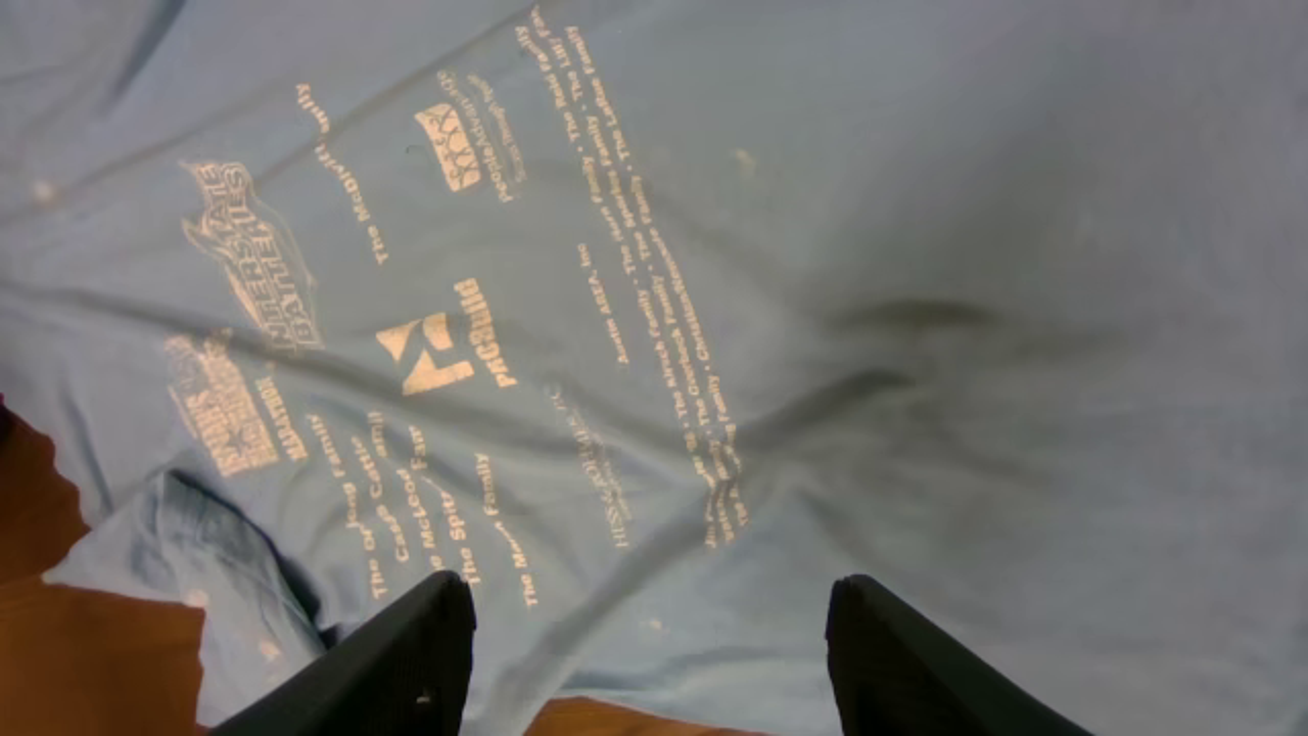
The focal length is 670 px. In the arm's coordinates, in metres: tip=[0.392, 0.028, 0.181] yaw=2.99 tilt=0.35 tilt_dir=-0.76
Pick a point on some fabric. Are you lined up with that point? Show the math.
Fabric: pixel (661, 309)
Spot straight below the gripper: (782, 350)
Offset right in the image ~ -0.052 m
Offset up in the image ~ 0.014 m
Image right, in the arm's axes = (cos(yaw), sin(yaw)) = (cos(2.99), sin(2.99)) = (-0.989, 0.151)
Image up, in the arm's axes = (-sin(yaw), cos(yaw)) = (-0.151, -0.989)
Move = offset right * image right + offset up * image up = -0.052 * (-0.989, 0.151) + 0.014 * (-0.151, -0.989) = (0.049, -0.022) m
Goal = tip + move = (0.392, 0.028) + (0.049, -0.022) = (0.441, 0.006) m
Distance to move = sqrt(0.049**2 + (-0.022)**2) = 0.054 m
Lined up (within 0.02 m)? 0.054 >= 0.02, so no
